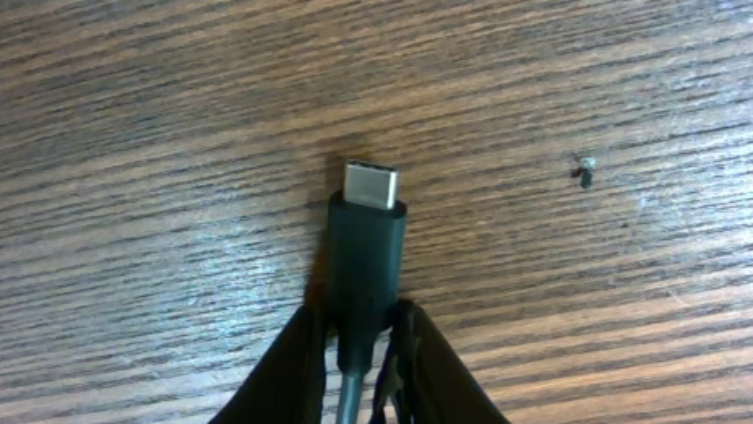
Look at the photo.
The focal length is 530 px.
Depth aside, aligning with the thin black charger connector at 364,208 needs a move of one millimetre right and twenty-five millimetres up.
